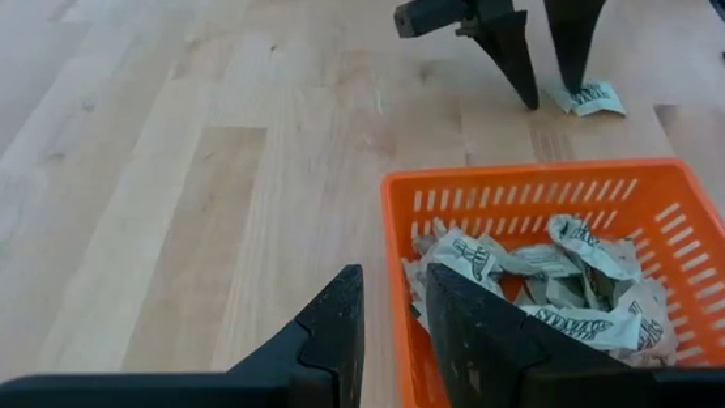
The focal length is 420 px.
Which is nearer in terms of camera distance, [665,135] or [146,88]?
[665,135]

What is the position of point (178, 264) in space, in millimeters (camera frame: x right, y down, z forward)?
(-109, 36, 247)

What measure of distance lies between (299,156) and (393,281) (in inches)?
5.55

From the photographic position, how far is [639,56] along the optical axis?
34.6 cm

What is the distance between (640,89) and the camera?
324 millimetres

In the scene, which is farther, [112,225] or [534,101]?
[534,101]

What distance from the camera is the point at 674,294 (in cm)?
21.0

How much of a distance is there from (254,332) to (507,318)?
0.585 ft

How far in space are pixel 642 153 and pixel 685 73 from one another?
0.335 feet

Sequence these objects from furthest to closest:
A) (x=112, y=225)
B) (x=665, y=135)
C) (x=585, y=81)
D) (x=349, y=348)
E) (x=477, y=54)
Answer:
(x=477, y=54) > (x=585, y=81) > (x=665, y=135) > (x=112, y=225) > (x=349, y=348)

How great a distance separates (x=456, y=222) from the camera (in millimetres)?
234

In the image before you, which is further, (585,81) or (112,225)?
(585,81)

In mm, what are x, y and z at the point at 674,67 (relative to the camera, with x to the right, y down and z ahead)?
(248, -108, 338)

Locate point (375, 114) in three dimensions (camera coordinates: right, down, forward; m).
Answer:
(0.009, -0.066, 0.314)

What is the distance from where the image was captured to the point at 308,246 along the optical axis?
253 millimetres

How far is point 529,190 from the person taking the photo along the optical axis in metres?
0.22

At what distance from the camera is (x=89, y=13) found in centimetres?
39.5

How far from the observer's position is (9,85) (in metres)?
0.34

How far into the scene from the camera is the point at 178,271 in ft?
0.80

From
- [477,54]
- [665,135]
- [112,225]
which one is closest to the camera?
[112,225]

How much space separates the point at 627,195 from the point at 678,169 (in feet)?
0.08

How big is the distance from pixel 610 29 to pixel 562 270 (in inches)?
10.29

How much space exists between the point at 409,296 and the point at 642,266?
12.8 cm
